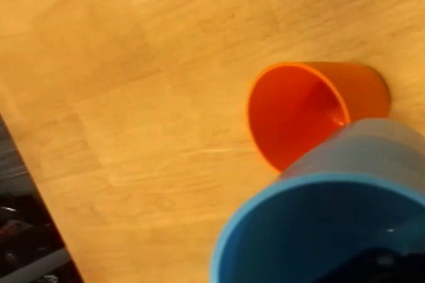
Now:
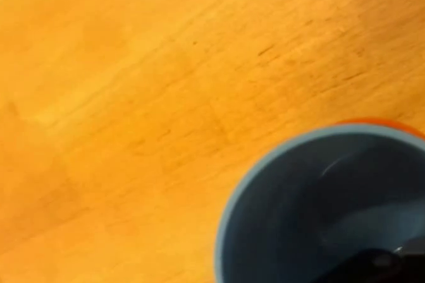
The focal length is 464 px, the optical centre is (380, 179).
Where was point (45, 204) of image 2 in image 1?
[124, 63]
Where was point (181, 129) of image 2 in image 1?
[242, 15]
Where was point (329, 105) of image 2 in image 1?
[360, 11]
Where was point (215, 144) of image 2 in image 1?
[268, 31]
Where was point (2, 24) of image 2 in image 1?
out of view
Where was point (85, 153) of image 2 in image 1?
[162, 25]
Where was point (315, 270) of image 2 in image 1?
moved
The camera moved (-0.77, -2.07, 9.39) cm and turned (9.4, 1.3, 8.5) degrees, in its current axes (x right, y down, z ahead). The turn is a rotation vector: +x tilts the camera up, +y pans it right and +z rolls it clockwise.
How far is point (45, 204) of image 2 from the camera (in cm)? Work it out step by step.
Match in image 1: (124, 63)
Lens distortion: small
Without the rotation = (124, 63) rotated by (-9.4, -1.3, -8.5) degrees = (107, 179)
Shift in x = 107 − 45 = 62 px
Pixels from centre = 107 − 380 = -273 px
Depth = (focal length × move right − pixels from centre × move ahead) / shift = (464 × (-0.77) − (-273) × 9.39) / 62 = (-357.28 − (-2563.47)) / 62 = 2206.19 / 62 = 35.6 cm
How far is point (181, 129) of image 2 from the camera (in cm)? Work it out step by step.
Match in image 1: (242, 15)
Lens distortion: small
Without the rotation = (242, 15) rotated by (-9.4, -1.3, -8.5) degrees = (220, 117)
Shift in x = 220 − 181 = 39 px
Pixels from centre = 220 − 380 = -160 px
Depth = (focal length × move right − pixels from centre × move ahead) / shift = (464 × (-0.77) − (-160) × 9.39) / 39 = (-357.28 − (-1502.4)) / 39 = 1145.12 / 39 = 29.4 cm
